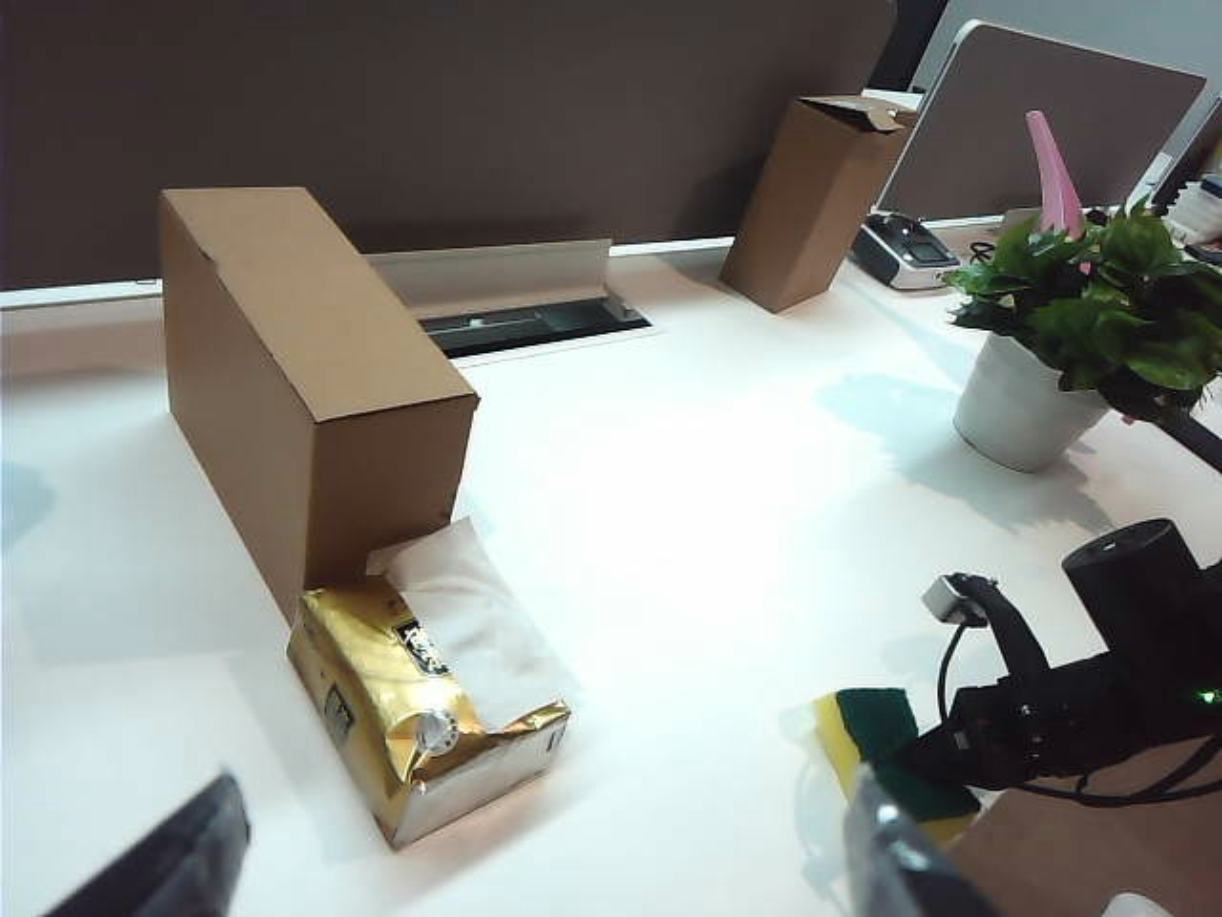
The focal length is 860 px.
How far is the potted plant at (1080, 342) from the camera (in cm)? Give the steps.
Physical span ≈ 23.7 cm
Endpoints: (982, 263), (1169, 414)
Apparent span = √((1169 - 982)² + (414 - 263)²) = 240 px
Depth = focal length · physical span / apparent span = 860 · 23.7 / 240 = 84.9 cm
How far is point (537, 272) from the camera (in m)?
0.941
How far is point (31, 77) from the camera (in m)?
0.566
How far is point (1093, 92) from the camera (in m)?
1.536
